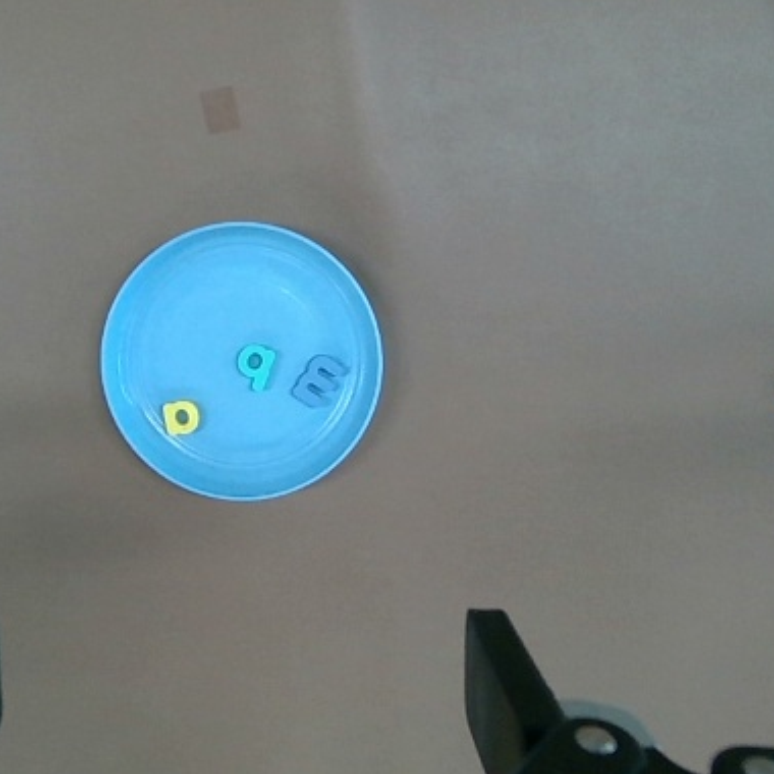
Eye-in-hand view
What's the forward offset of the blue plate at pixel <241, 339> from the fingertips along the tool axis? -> 40.9 centimeters
